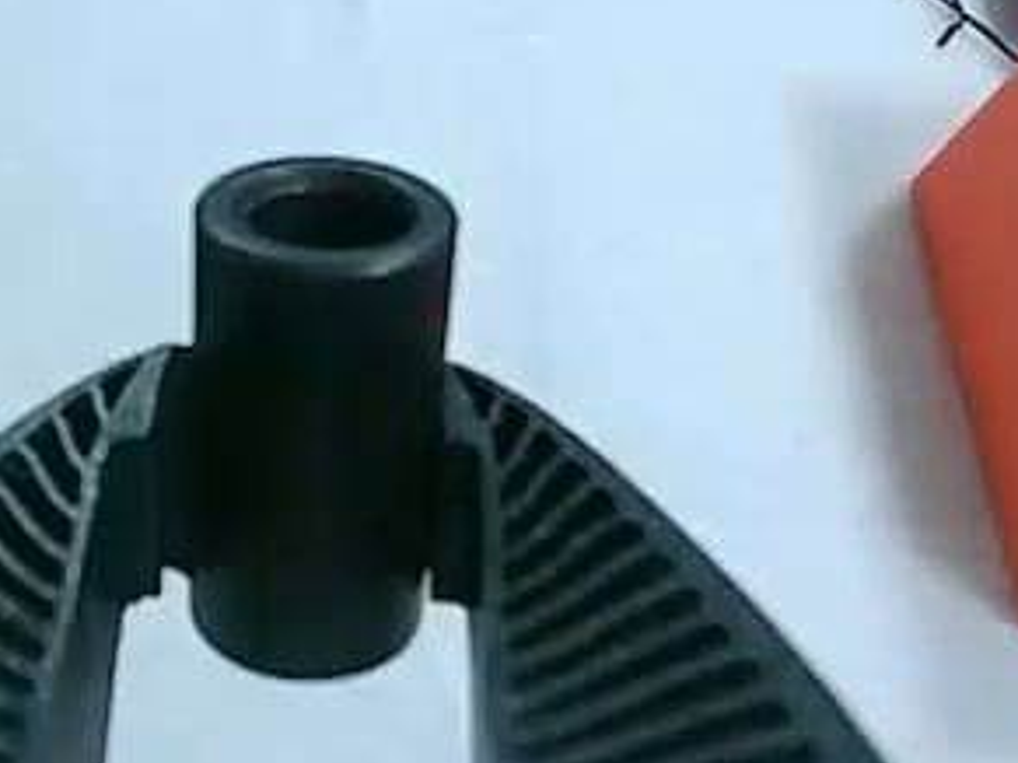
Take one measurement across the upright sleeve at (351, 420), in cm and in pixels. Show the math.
Actual size ≈ 2.0 cm
Edge pixels: (197, 417), (445, 422)
Size in the image = √((445 − 197)² + (422 − 417)²) = 248 px
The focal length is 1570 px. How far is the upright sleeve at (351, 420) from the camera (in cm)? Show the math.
Distance = focal length × actual size / size in the image = 1570 × 2.0 / 248 = 12.7 cm
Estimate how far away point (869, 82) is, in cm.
37.7
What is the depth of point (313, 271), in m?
0.12
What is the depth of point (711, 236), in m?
0.34
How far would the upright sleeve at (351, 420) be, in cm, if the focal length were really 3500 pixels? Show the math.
Distance = focal length × actual size / size in the image = 3500 × 2.0 / 248 = 28.2 cm
